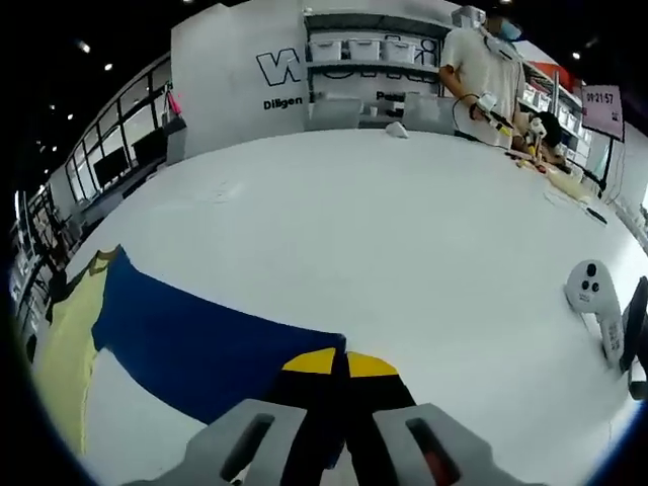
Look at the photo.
| the point at column 341, row 221 distance from the point at column 467, row 250 (centimeters) | 14.5 |
| distance between the point at column 281, row 295 and the point at column 486, row 174 (centimeters) | 48.6 |
| measured depth of the point at column 467, row 250 (centimeters) | 19.6 |
| camera depth of the point at column 281, row 295 (centimeters) | 17.1 |
| the point at column 182, row 163 camera distance (centimeters) | 75.2 |
| the point at column 256, row 266 depth (from camera) (centimeters) | 19.8 |
